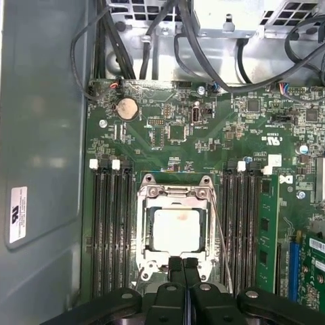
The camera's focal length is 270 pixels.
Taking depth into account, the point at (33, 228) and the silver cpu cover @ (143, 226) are 110 mm apart.
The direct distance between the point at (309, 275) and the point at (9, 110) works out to 256 mm.
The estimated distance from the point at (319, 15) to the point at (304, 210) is 185 mm.
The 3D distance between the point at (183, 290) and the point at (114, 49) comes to 242 mm.
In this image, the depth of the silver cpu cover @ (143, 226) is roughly 256 mm.
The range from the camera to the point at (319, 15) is 247 mm.
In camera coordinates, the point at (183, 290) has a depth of 111 mm.
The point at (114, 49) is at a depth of 274 mm.
